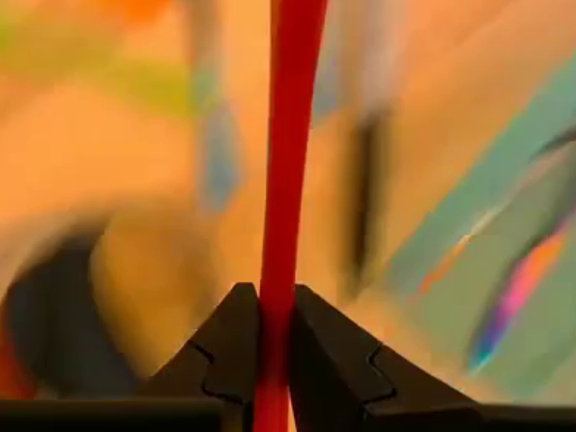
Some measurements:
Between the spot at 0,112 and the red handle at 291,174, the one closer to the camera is the red handle at 291,174.
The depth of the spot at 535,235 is 40.1 centimeters.
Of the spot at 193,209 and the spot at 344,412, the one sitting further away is the spot at 193,209.
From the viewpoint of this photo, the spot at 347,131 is 35.6 centimeters away.
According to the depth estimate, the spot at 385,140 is 36.4 centimeters from the camera.
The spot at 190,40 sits 32.3 centimeters from the camera.
